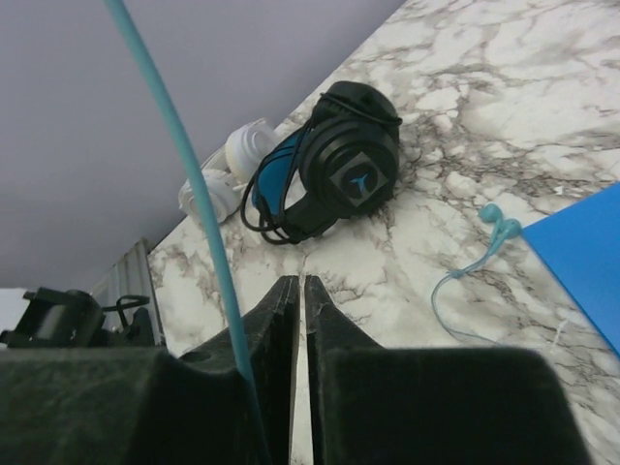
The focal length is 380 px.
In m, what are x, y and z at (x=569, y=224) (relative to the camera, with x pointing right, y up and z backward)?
(0.190, 0.008, -0.278)

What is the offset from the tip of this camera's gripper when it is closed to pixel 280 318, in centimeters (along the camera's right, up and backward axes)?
(-0.3, -0.2, 5.1)

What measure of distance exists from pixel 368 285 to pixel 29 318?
13.42 inches

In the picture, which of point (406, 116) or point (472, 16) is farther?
point (472, 16)

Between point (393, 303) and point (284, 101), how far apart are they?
0.50 metres

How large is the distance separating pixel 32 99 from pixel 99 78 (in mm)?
95

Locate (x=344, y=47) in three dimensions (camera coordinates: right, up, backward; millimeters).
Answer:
(58, 348, -702)

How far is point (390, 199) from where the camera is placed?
40.4 cm

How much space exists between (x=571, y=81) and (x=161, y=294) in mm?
563

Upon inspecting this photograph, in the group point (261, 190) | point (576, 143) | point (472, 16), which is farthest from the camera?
point (472, 16)

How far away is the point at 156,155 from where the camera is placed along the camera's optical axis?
0.65 meters

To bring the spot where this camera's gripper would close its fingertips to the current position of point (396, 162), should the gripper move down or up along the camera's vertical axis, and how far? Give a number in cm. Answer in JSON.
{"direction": "up", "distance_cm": 9.0}

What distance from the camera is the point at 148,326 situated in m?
0.52

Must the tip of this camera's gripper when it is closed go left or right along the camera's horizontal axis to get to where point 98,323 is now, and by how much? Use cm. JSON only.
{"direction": "left", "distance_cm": 23.9}

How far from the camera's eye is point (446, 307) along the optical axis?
301 mm

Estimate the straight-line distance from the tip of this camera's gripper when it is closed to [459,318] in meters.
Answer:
0.19

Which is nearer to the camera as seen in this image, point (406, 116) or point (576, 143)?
point (576, 143)

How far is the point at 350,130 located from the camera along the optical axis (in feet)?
1.14

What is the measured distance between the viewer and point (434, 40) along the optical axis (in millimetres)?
534

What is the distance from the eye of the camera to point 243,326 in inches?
3.60

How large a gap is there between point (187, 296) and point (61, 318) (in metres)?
0.15

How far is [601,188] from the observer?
0.932 feet

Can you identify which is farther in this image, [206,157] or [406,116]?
[206,157]

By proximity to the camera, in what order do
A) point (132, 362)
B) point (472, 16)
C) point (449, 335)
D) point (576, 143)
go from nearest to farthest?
point (132, 362) < point (449, 335) < point (576, 143) < point (472, 16)

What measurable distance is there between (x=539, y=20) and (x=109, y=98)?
1.945 ft

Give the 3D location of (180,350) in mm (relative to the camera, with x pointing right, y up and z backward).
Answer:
(-161, -139, -459)

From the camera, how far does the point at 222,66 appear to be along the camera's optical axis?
2.057 feet
